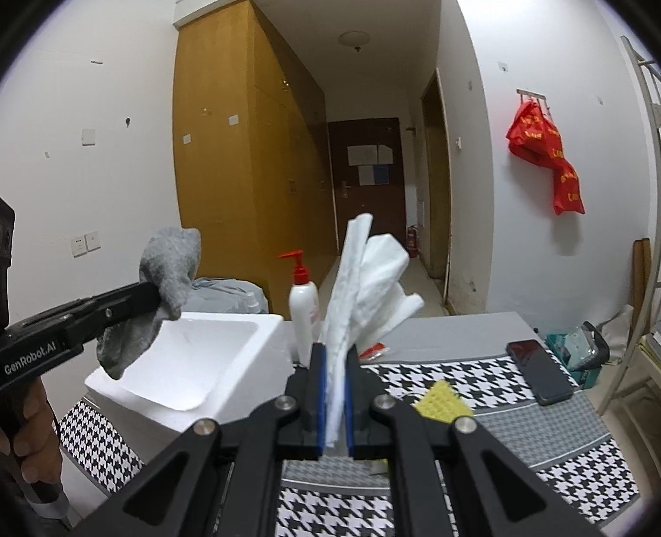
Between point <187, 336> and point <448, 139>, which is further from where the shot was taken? point <448, 139>
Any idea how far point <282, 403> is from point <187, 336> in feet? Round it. 1
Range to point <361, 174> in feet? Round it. 12
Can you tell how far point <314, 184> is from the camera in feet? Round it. 9
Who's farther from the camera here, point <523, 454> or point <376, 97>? point <376, 97>
